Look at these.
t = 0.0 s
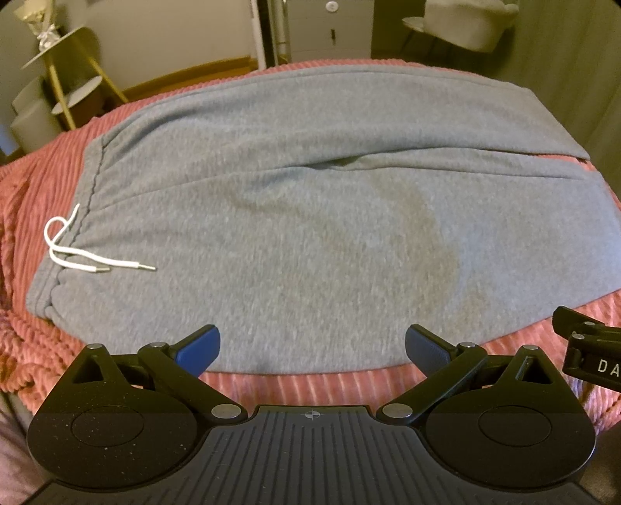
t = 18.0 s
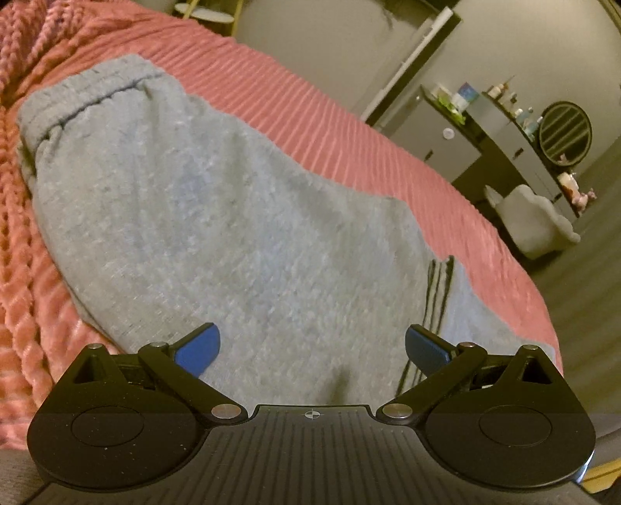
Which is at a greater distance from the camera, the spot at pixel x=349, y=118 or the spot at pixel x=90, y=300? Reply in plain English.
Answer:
The spot at pixel x=349, y=118 lies farther out.
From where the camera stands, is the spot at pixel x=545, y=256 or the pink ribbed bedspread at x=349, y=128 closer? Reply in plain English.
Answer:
The pink ribbed bedspread at x=349, y=128 is in front.
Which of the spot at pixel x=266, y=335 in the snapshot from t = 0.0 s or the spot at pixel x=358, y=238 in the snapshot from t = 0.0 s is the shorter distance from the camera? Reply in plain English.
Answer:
the spot at pixel x=266, y=335 in the snapshot from t = 0.0 s
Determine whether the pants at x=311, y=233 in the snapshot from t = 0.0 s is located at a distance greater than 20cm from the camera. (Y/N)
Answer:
Y
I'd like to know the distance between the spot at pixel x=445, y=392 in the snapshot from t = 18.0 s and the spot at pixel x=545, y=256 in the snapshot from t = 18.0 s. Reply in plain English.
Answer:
Around 184.5cm.
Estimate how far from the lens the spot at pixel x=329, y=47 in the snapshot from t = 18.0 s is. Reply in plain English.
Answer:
Roughly 149.2cm.
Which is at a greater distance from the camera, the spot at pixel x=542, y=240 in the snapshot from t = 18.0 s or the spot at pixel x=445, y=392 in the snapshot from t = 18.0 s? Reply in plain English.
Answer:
The more distant is the spot at pixel x=542, y=240 in the snapshot from t = 18.0 s.
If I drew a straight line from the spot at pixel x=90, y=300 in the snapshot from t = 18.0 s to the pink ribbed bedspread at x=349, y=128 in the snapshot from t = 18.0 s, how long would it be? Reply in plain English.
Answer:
It's about 41.1cm.
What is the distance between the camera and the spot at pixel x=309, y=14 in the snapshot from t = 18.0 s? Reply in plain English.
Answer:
About 136.9cm.
